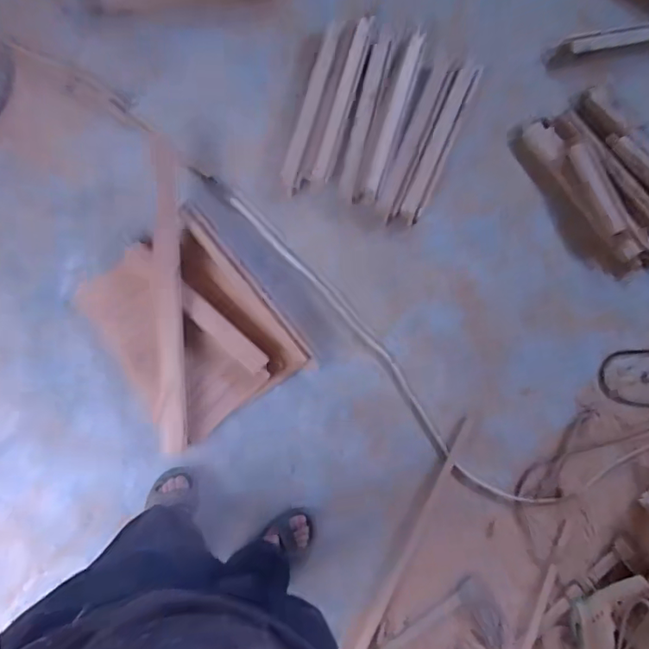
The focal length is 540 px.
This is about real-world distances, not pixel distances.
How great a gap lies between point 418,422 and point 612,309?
62.1cm

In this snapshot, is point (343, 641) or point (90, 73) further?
point (90, 73)

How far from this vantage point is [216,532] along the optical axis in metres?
1.243

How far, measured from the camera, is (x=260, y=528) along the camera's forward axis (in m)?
1.266

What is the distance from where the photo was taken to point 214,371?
1294 millimetres

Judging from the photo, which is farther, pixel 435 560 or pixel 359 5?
pixel 359 5

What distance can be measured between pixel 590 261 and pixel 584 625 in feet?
2.915

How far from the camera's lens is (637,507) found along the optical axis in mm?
1365

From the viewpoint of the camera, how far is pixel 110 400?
1.290m

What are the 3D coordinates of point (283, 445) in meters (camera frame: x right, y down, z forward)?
(-0.100, 0.296, 1.316)

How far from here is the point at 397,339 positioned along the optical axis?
137.1 cm

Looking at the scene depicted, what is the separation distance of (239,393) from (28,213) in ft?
2.361

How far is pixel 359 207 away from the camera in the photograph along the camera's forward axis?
1.398 meters

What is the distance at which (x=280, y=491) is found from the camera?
1.291 m

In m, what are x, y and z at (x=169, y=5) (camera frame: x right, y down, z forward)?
(-0.415, -0.854, 1.441)

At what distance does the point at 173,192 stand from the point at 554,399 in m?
1.108

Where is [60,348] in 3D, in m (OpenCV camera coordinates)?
(-0.646, 0.058, 1.318)

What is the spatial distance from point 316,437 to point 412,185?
696 millimetres

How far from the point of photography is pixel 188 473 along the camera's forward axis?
1257mm

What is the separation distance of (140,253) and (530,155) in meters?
1.048
